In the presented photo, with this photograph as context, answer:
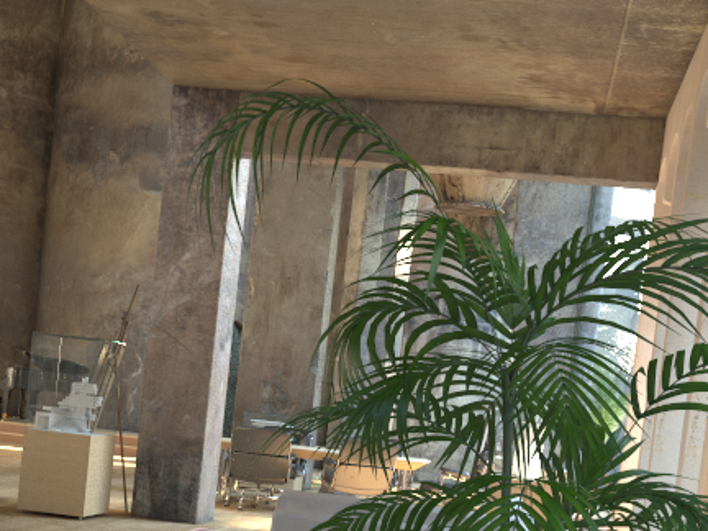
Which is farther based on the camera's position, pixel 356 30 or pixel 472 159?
pixel 472 159

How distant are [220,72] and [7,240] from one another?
663 inches

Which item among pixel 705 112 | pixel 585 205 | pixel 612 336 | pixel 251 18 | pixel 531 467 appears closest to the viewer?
pixel 705 112

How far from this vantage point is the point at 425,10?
1007cm

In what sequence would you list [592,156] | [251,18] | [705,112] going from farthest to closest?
[592,156] → [251,18] → [705,112]

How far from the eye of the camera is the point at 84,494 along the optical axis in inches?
470

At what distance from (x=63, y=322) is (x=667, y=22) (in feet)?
63.5

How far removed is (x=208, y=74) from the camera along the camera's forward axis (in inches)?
496

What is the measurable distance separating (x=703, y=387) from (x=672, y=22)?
728cm

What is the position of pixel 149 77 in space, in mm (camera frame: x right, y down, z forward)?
(-3759, -3380, 27254)

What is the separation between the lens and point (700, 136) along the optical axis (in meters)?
9.72

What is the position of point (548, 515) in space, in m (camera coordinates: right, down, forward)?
(0.36, 0.45, 2.63)

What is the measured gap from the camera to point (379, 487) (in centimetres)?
1488

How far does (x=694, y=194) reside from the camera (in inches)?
381

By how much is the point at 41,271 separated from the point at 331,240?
34.3ft

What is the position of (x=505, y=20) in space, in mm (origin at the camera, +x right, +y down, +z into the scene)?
(997, -1593, 10116)

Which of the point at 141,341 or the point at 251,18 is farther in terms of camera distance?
the point at 141,341

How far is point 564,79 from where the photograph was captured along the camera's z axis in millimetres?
11574

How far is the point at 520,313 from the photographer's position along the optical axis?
10.2ft

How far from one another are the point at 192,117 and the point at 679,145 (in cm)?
446

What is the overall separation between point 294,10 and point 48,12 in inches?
781

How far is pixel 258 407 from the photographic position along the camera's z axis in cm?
1980

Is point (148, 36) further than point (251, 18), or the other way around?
point (148, 36)
